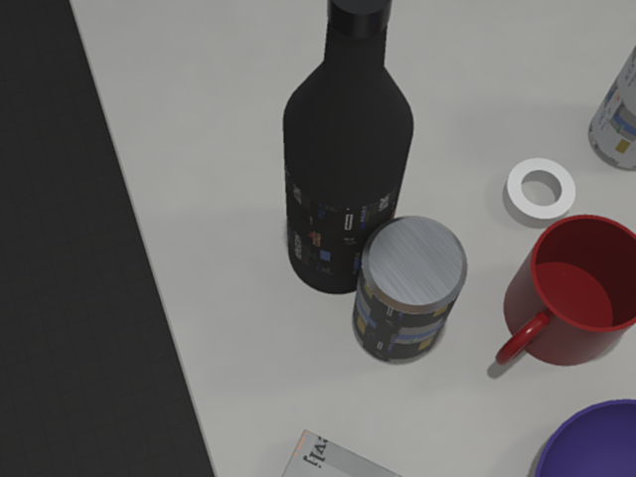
- Using depth, how far is the can near (x=406, y=287) from the point at (x=296, y=223)?
- The actual distance between the can near (x=406, y=287) and the point at (x=296, y=223) is close to 9.0 cm.
- Work out how far the mug near (x=574, y=285) is from the camera's viewpoint.
- From where the picture was taken, the mug near (x=574, y=285) is about 64.0 cm away.
- Give the depth of the point at (x=593, y=297) relative to the camera.
- The z-distance from the camera to the point at (x=593, y=297) is 63.7 cm.
- Can you tell me whether the point at (x=133, y=331) or the can near (x=406, y=287) is closer to the camera?
- When the point at (x=133, y=331) and the can near (x=406, y=287) are compared by distance to the camera, the closer is the can near (x=406, y=287).
- Report the point-to-point distance between the bottle near (x=344, y=148) and the mug near (x=574, y=285).
- Going straight from the bottle near (x=344, y=148) to the mug near (x=574, y=285) covers 27.4 cm.
- Measure how far the point at (x=133, y=331) and the point at (x=593, y=297) are from each other.
- Between the point at (x=133, y=331) and the point at (x=593, y=297), the distance is 94.7 cm.
- What is the range offset of the point at (x=123, y=240) behind the point at (x=582, y=326)?
- The difference in camera distance, the point at (x=123, y=240) minus the point at (x=582, y=326), is 94.2 cm.
